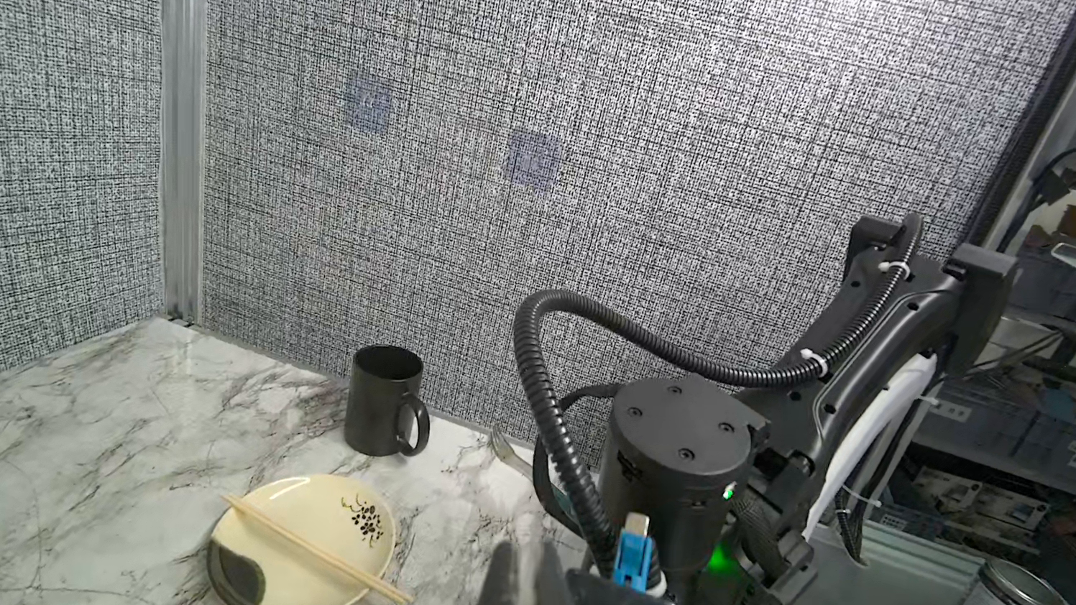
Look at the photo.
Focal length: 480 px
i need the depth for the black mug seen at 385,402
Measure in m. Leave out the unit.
0.530
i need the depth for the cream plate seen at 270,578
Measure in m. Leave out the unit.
0.387
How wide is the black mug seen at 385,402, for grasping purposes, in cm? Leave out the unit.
8.2
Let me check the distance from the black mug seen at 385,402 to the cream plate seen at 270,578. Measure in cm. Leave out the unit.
18.4
